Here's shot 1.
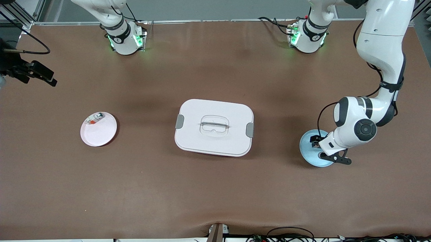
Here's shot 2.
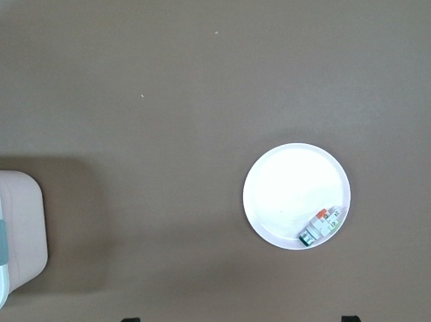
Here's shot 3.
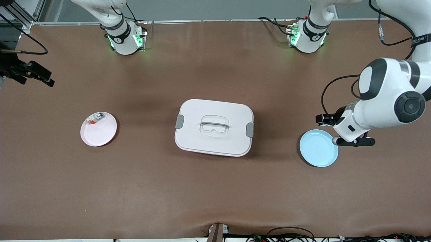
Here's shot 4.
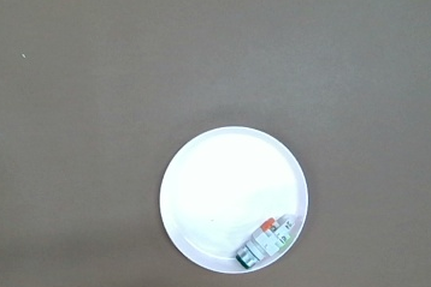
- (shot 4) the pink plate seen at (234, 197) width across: 19 cm
